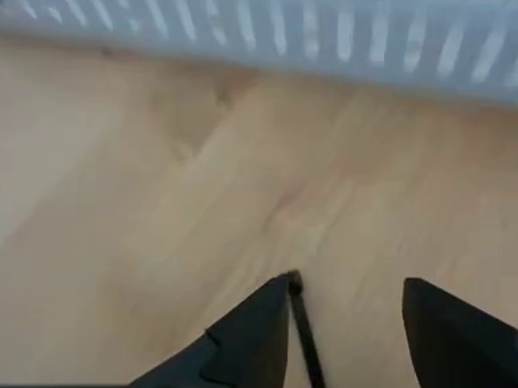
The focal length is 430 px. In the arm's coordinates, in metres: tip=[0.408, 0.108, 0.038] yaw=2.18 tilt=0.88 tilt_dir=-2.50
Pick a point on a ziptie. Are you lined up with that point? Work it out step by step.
Ziptie: pixel (308, 344)
Where the gripper would land if lowered vertically: (345, 338)
Offset right in the picture ~ -0.013 m
Offset up in the picture ~ -0.002 m
Picture right, in the arm's axes = (cos(yaw), sin(yaw)) = (cos(2.18), sin(2.18)) = (-0.572, 0.820)
Picture up, in the arm's axes = (-sin(yaw), cos(yaw)) = (-0.820, -0.572)
Move = offset right * picture right + offset up * picture up = -0.013 * (-0.572, 0.820) + (-0.002) * (-0.820, -0.572) = (0.009, -0.010) m
New position = tip + move = (0.408, 0.108) + (0.009, -0.010) = (0.417, 0.098) m
Length of the move = sqrt(0.009**2 + (-0.010)**2) = 0.013 m
Lined up (within 0.02 m)? 0.013 < 0.02, so yes
